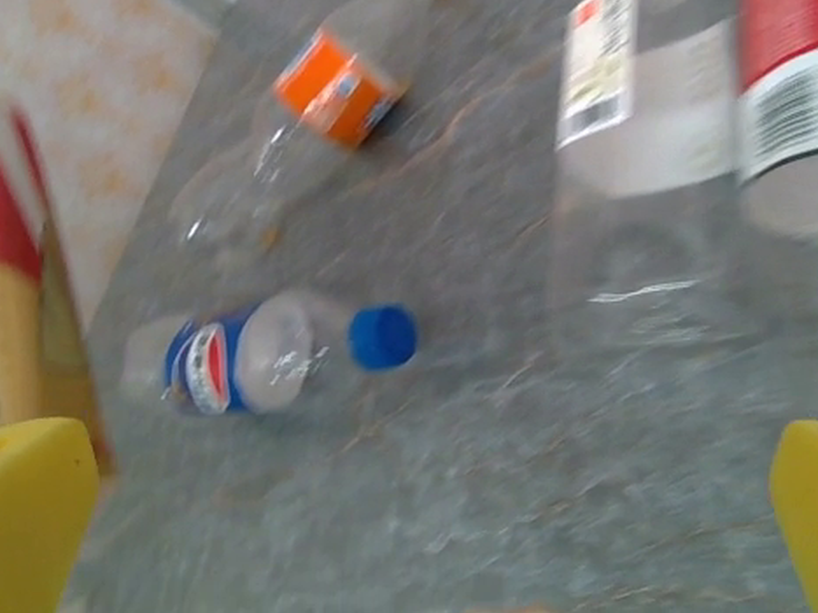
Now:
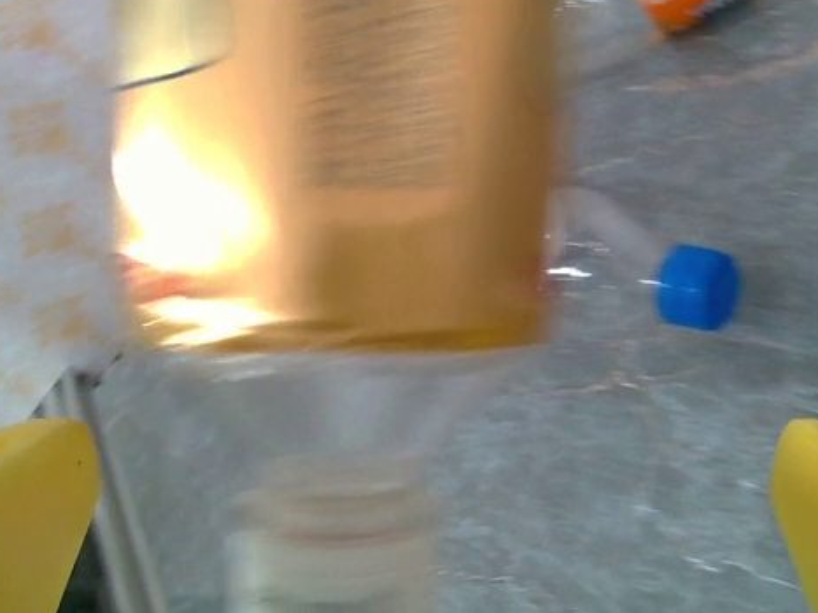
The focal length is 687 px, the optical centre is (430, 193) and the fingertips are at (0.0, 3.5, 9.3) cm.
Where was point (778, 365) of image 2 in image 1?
[456, 374]
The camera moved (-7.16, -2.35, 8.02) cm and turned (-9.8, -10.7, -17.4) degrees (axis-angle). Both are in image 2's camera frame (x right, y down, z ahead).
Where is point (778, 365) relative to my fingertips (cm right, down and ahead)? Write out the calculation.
In image 1: (456, 374)
Lens distortion: small
Without the rotation = (456, 374) rotated by (9.8, 10.7, 17.4) degrees = (545, 275)
Shift in x = 545 - 778 = -233 px
Pixels from centre = 545 - 430 = 115 px
Depth = (focal length · move right - pixels from centre · move ahead) / shift = (687 · (-7.16) - 115 · 8.02) / (-233) = (-4918.92 - 922.3) / (-233) = -5841.22 / (-233) = 25.1 cm
Right of the camera = (x - centre x) · depth / focal length = (778 - 430) · 25.1 / 687 = 12.7 cm
Down from the camera = (y - centre y) · depth / focal length = (365 - 193) · 25.1 / 687 = 6.3 cm
Offset = (right, down, depth) - fingertips = (12.7, 6.3, 25.1) - (0.0, 3.5, 9.3) = (12.7, 2.8, 15.8) cm
Would closing now pinch that exact spot? no
